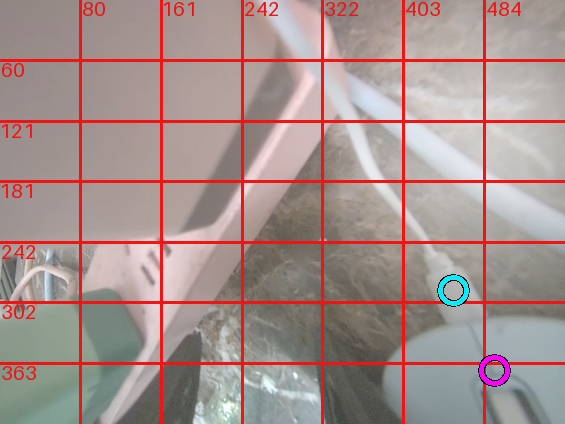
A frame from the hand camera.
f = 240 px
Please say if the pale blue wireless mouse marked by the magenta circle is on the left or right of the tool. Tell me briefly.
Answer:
Confirmed: right.
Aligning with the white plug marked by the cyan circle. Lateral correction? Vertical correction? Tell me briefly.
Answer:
Roughly 6.0 cm right and 3.4 cm up.
